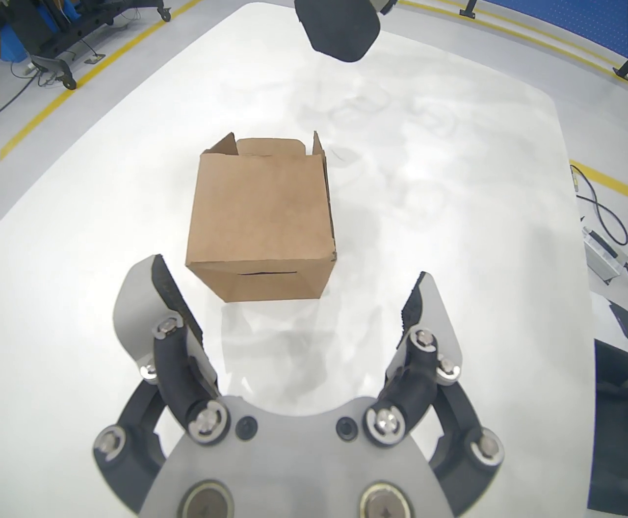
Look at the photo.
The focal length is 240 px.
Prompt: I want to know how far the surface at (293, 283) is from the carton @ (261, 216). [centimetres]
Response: approx. 5.1 cm

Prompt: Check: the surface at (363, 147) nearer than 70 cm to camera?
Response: yes

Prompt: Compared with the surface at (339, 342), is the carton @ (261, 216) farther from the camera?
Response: no

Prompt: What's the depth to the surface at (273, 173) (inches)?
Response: approx. 5.7 in

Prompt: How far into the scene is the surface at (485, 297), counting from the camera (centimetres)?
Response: approx. 20.7 cm

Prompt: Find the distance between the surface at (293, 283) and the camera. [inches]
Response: approx. 6.2 in

